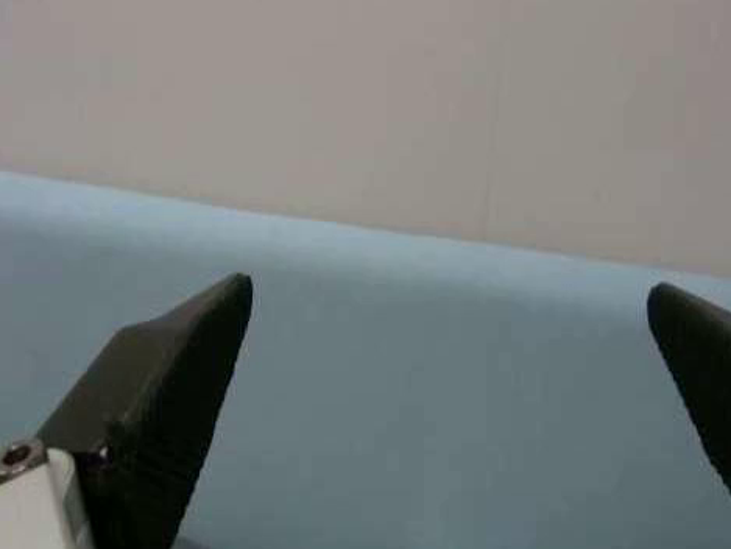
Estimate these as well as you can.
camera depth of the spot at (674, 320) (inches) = 4
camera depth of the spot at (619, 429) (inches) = 26
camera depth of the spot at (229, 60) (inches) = 28
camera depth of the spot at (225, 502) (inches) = 30
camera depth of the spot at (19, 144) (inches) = 30
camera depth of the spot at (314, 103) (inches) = 28
